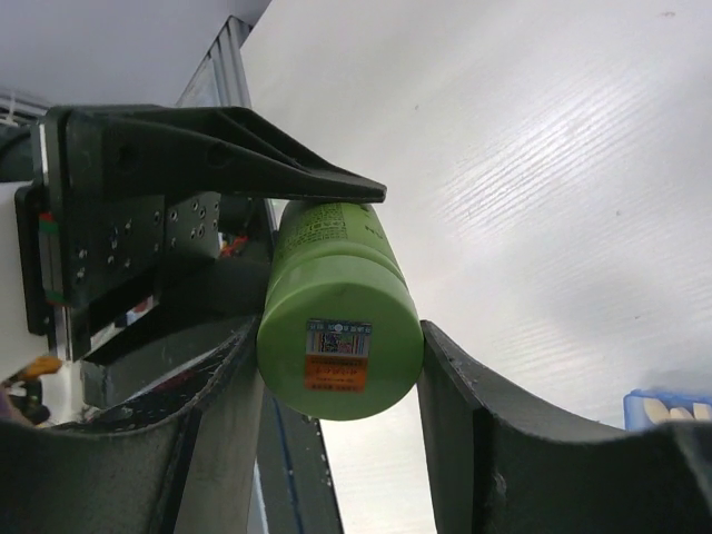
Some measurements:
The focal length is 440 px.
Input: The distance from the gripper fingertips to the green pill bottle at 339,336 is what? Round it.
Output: About 1 inch.
